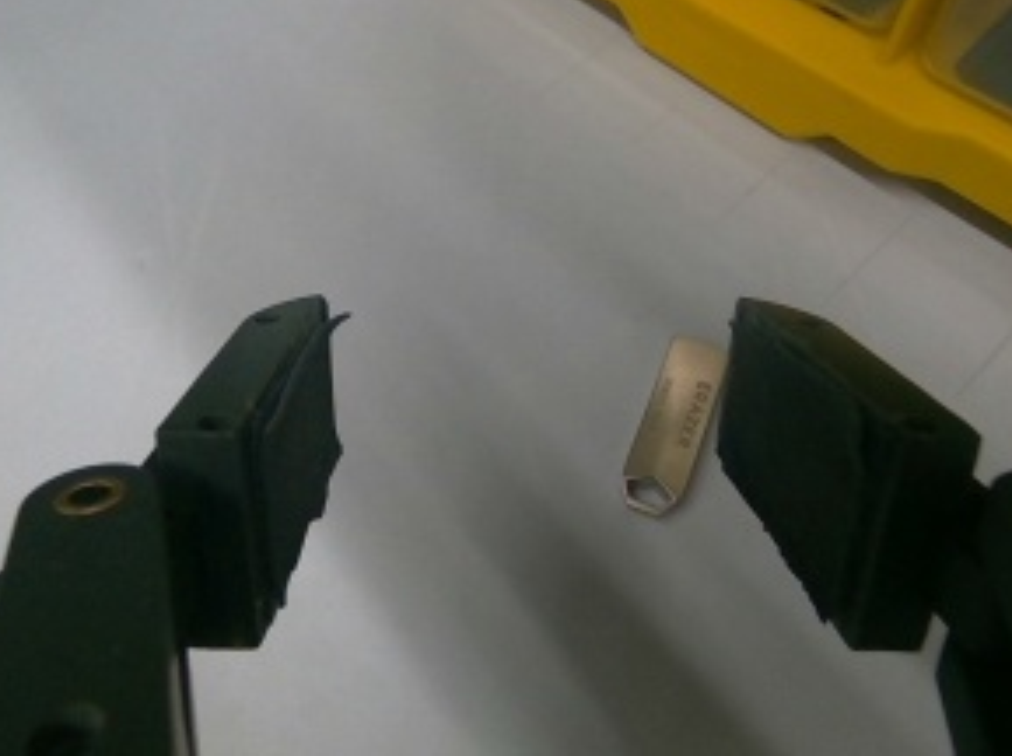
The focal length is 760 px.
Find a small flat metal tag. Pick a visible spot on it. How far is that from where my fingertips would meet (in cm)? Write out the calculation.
Where the fingertips would meet: pixel (528, 380), depth ≈ 11.2 cm
Small flat metal tag: pixel (674, 425), depth ≈ 15.2 cm
Ahead = object depth - fingertip depth = 15.2 - 11.2 = 4.0 cm
Right of the fingertips ≈ 3.2 cm
Down from the fingertips ≈ 1.1 cm
Straight-line distance = √(ahead² + right² + down²) = √(4.0² + 3.2² + 1.1²) = 5.2 cm
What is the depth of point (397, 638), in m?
0.141
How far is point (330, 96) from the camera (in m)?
0.210
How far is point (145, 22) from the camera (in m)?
0.234
